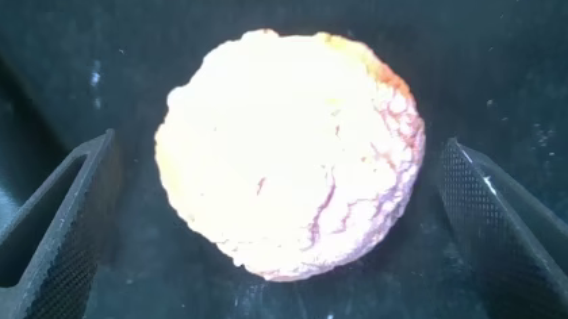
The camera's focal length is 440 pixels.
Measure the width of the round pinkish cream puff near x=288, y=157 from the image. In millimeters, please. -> Approx. 70 millimeters.
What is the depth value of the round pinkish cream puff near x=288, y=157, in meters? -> Approx. 0.105 meters.
